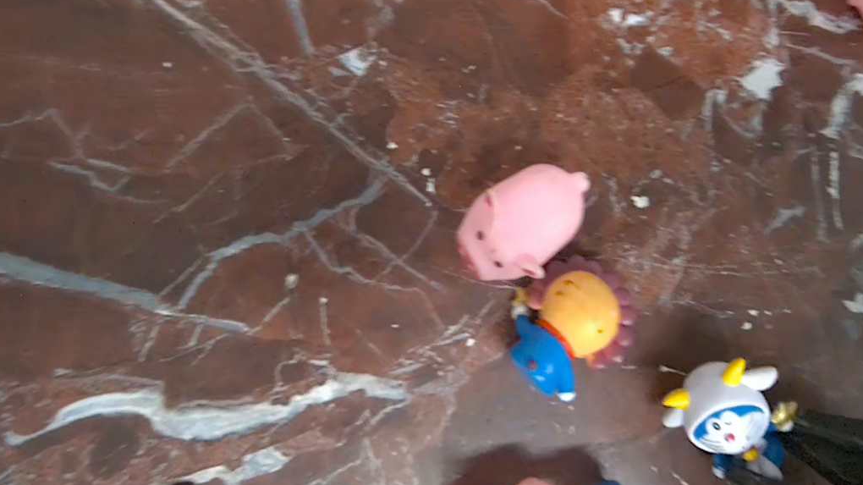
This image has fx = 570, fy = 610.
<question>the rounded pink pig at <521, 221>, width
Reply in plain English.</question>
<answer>About 3.2 centimetres, judging by the image.</answer>
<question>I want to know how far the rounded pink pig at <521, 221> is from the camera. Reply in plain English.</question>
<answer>It's 19.6 centimetres away.</answer>
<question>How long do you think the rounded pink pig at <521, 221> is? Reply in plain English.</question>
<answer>Roughly 4.7 centimetres at its longest.</answer>
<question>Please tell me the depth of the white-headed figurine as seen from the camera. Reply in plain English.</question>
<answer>19.7 centimetres, roughly.</answer>
